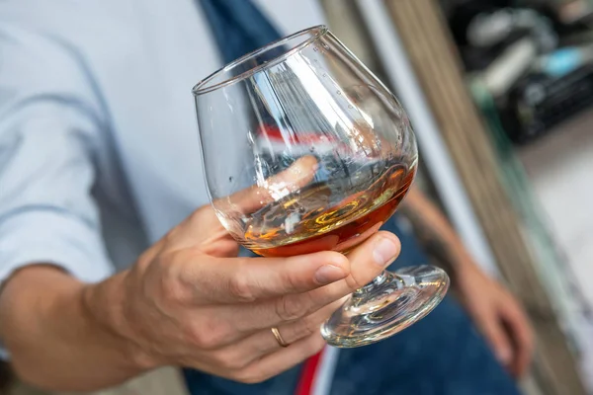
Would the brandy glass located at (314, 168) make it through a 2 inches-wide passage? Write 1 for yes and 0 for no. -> 0
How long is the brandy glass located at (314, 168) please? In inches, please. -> 4.8 inches
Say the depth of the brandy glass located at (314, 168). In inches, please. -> 16.9 inches
